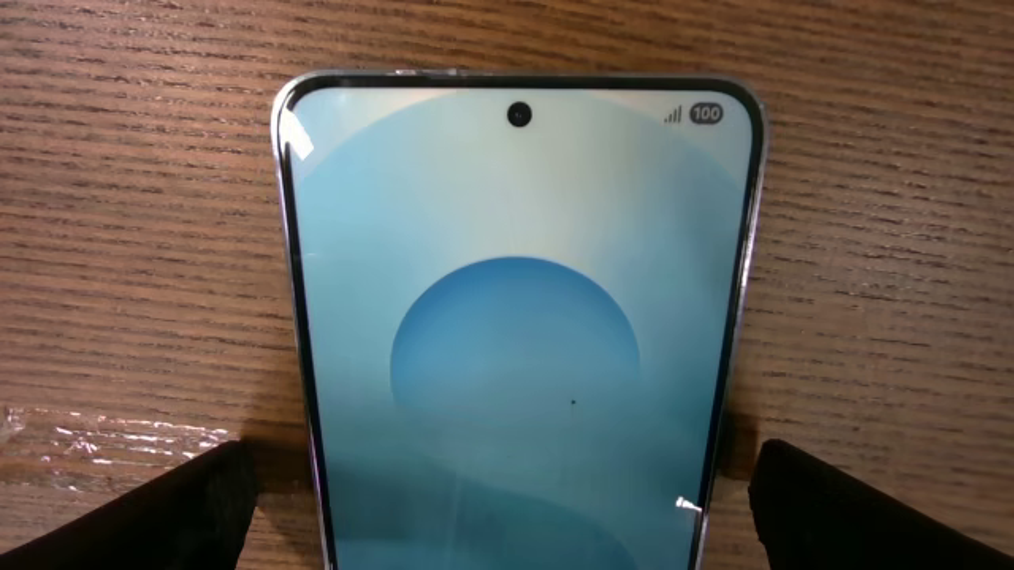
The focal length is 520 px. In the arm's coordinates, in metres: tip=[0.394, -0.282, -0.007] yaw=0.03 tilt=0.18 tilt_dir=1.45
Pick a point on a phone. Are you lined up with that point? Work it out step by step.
Phone: pixel (518, 211)
Where the gripper would land: (502, 467)
Offset right in the picture ≈ 0.002 m
Offset up in the picture ≈ 0.048 m
Picture right, in the arm's axes = (cos(yaw), sin(yaw)) = (cos(0.03), sin(0.03)) = (1.000, 0.030)
Picture up, in the arm's axes = (-sin(yaw), cos(yaw)) = (-0.030, 1.000)
Move = offset right × picture right + offset up × picture up = 0.002 × (1.000, 0.030) + 0.048 × (-0.030, 1.000) = (0.001, 0.048) m
Goal = tip + move = (0.394, -0.282) + (0.001, 0.048) = (0.395, -0.234) m
Length of the move = √(0.001² + 0.048²) = 0.048 m
Lined up (within 0.02 m)? 0.048 ≥ 0.02, so no
